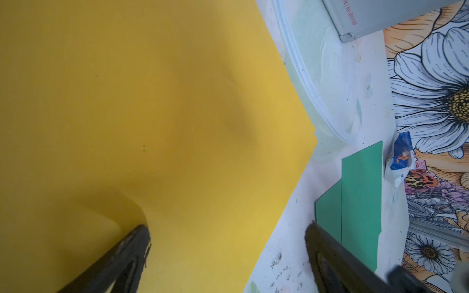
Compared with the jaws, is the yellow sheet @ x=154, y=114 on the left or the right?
left

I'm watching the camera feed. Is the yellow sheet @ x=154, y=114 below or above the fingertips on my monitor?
above

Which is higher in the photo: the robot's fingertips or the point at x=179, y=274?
the robot's fingertips

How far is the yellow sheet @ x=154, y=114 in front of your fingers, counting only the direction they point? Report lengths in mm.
30

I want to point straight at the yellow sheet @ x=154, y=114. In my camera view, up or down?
up

